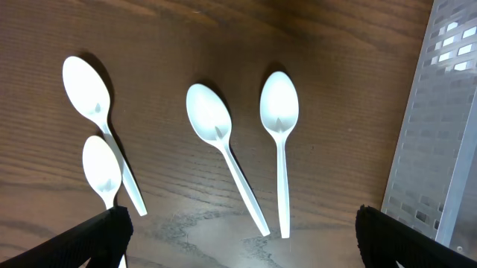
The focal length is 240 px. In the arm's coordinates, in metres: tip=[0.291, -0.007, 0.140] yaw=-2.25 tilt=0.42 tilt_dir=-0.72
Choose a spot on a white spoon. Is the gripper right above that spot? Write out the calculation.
White spoon: at (100, 162)
Going straight down, the gripper lands at: (236, 163)
Gap right in the picture ≈ -0.134 m
Gap up in the picture ≈ 0.001 m
Picture right, in the arm's axes = (cos(yaw), sin(yaw)) = (cos(-2.25), sin(-2.25)) = (-0.628, -0.778)
Picture up, in the arm's axes = (-sin(yaw), cos(yaw)) = (0.778, -0.628)
Move = gap right * picture right + gap up * picture up = -0.134 * (-0.628, -0.778) + 0.001 * (0.778, -0.628) = (0.085, 0.104) m
Target = tip + move = (0.291, -0.007) + (0.085, 0.104) = (0.376, 0.097) m
Distance to move = sqrt(0.085^2 + 0.104^2) = 0.134 m
Lined up (within 0.02 m)? 0.134 >= 0.02, so no
